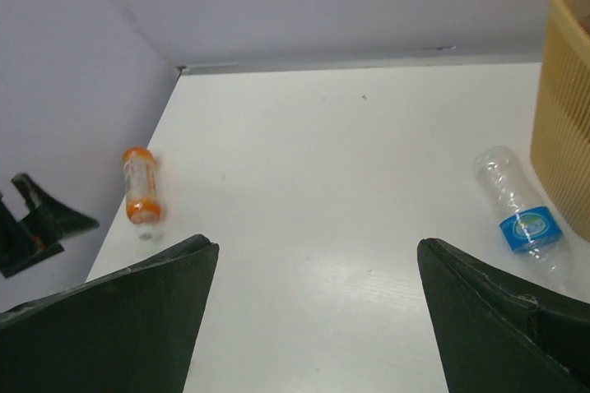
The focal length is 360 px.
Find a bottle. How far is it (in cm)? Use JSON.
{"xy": [143, 209], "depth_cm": 71.2}
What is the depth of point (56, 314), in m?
0.064
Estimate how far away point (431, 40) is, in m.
0.659
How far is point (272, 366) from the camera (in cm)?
54.9
